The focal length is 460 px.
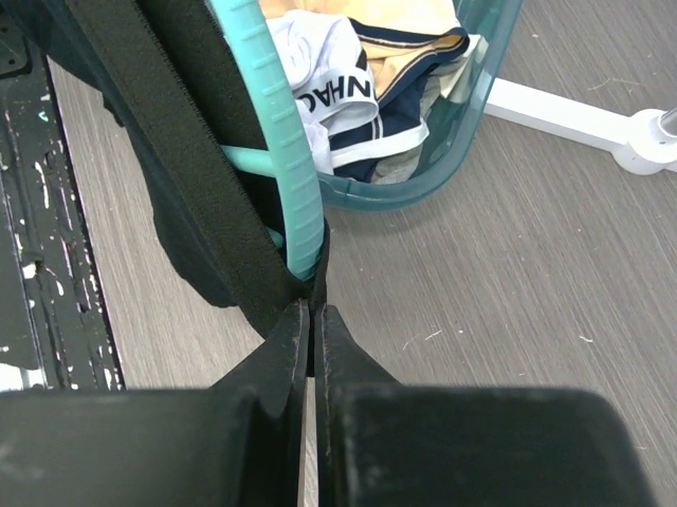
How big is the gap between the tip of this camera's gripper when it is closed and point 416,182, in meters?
0.226

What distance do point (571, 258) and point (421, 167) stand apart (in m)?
0.164

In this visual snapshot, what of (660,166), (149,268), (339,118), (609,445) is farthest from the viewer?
(660,166)

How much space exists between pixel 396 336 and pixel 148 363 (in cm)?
21.6

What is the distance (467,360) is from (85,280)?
0.347m

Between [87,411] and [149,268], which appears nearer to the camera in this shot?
[87,411]

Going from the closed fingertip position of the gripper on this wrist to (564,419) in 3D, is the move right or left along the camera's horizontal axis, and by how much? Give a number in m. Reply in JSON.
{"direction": "right", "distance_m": 0.025}

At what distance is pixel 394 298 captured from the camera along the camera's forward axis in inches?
16.25

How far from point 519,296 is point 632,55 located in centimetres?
29.6

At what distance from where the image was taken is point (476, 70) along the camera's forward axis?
39.3cm

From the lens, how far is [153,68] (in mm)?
115

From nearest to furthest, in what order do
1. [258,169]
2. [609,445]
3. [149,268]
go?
1. [609,445]
2. [258,169]
3. [149,268]

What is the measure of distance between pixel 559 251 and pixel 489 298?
8.2 centimetres

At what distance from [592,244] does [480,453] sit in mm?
465

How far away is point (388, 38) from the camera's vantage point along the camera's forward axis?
380 mm

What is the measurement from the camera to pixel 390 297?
413 millimetres

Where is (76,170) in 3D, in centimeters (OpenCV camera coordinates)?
(-25.1, -8.0, 42.7)

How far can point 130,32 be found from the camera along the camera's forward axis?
4.40 inches

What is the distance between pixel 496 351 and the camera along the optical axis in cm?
40.6

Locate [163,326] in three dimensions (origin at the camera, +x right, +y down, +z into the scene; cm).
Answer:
(-15.4, 6.5, 39.5)

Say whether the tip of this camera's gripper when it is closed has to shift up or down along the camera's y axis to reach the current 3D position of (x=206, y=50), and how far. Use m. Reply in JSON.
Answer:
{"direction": "up", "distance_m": 0.076}

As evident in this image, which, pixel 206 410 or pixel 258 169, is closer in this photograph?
pixel 206 410

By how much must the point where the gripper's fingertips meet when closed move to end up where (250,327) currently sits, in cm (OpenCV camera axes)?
(-6.9, 4.6, 25.1)

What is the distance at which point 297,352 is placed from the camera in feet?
0.332

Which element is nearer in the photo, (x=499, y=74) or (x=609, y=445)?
(x=609, y=445)

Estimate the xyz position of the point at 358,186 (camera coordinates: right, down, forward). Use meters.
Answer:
(0.014, -0.051, 0.348)

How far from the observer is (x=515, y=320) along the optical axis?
41.4 centimetres
